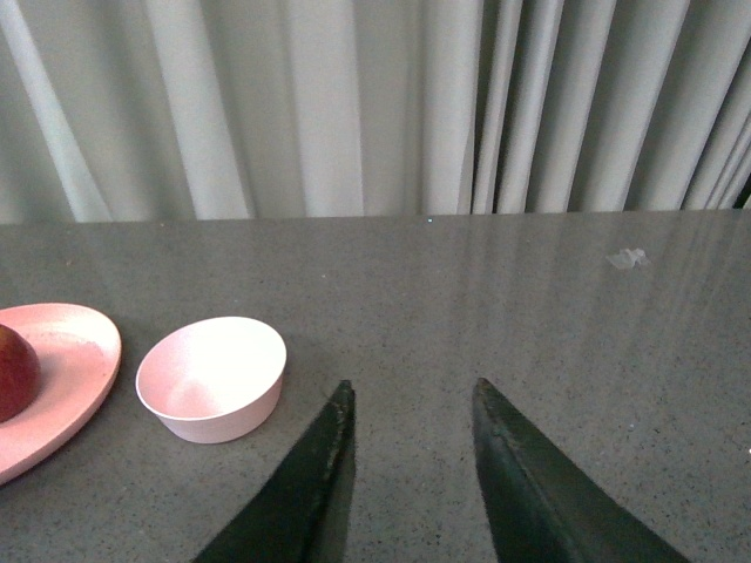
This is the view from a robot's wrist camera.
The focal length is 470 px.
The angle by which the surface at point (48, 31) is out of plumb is 3°.
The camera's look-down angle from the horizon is 32°.
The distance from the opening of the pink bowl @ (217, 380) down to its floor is 0.04 m.
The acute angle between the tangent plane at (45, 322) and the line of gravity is 57°.
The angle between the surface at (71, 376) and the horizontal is 0°.
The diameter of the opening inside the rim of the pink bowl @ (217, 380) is 0.11 m.
